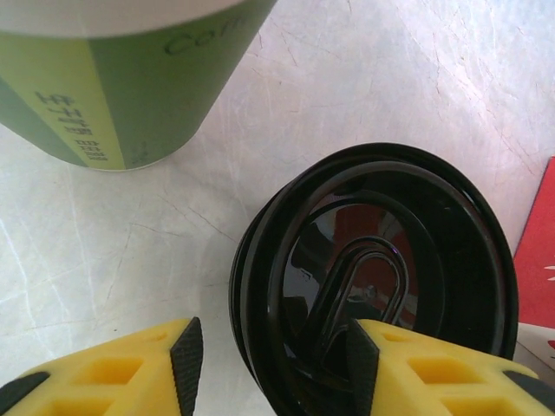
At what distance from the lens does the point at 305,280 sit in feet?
0.346

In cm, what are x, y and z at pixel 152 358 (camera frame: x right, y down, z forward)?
(-2.5, 3.1, 7.0)

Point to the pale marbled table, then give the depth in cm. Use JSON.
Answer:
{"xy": [130, 286], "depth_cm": 11.8}

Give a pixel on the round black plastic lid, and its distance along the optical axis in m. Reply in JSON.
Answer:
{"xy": [408, 260], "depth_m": 0.120}

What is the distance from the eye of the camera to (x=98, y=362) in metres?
0.069

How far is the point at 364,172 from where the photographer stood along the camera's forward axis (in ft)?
0.313

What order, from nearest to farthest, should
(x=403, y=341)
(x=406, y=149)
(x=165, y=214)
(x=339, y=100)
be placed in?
(x=403, y=341) < (x=406, y=149) < (x=165, y=214) < (x=339, y=100)

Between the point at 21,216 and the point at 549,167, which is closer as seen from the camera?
the point at 21,216

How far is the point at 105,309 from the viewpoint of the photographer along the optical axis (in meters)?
0.114

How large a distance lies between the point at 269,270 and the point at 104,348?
0.131 ft

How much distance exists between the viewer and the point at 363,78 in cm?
16.4

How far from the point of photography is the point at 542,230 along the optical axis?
0.575ft

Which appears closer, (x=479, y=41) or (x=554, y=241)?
(x=554, y=241)

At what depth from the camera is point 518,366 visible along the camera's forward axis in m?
0.068

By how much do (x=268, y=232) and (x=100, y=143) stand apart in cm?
4.4

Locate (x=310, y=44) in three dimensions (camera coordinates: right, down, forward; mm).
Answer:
(17, -76, 157)

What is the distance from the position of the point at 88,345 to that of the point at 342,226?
0.092 meters

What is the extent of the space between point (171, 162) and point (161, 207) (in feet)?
0.058

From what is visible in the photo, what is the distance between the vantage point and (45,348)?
107mm
